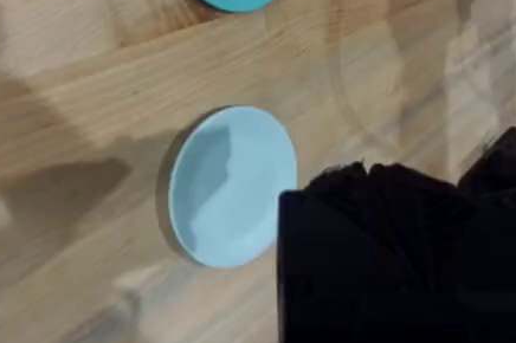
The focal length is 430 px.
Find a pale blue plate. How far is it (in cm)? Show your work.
Location: (233, 170)
Edge pixels: (201, 261), (259, 110)
Size in pixels = √((259 − 201)² + (261 − 110)²) = 162 px
Physical size ≈ 11.3 cm
Depth = focal length × physical size ÷ size in pixels = 430 × 11.3 ÷ 162 = 30.0 cm
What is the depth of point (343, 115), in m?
0.39
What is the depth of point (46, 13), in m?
0.22
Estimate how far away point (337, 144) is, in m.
0.39
